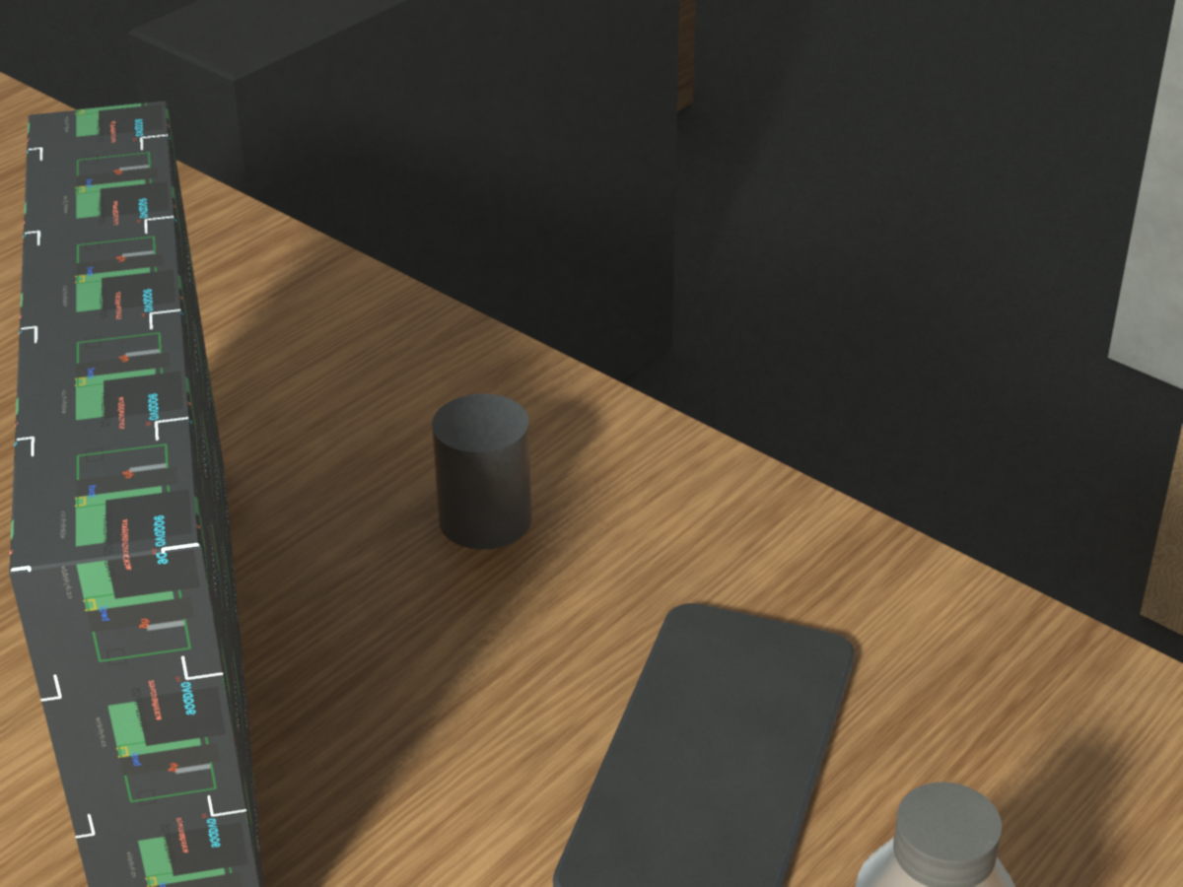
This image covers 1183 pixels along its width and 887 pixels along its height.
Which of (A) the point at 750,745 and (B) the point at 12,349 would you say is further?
(B) the point at 12,349

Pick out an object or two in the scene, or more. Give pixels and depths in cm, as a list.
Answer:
- cylinder (482, 470): 80.8 cm

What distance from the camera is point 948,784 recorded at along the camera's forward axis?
580 mm

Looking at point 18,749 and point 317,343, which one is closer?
point 18,749

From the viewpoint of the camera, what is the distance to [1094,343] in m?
2.57

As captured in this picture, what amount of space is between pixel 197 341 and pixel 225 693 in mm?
200

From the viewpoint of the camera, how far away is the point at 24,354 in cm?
62.9

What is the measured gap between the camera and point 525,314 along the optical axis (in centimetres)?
228.4

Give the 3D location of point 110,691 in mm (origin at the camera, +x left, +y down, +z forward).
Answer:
(142, 73, 580)

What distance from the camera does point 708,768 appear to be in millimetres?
724

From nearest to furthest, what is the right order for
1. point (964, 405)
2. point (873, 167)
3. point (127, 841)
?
1. point (127, 841)
2. point (964, 405)
3. point (873, 167)

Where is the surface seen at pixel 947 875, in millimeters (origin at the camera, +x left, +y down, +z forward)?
(-102, 123, 561)

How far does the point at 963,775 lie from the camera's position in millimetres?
731

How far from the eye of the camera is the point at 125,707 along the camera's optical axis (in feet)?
1.92

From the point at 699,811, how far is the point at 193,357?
0.24 metres

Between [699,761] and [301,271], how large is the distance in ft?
1.30

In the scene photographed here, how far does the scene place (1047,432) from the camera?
2.42 meters

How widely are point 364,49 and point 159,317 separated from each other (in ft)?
4.27
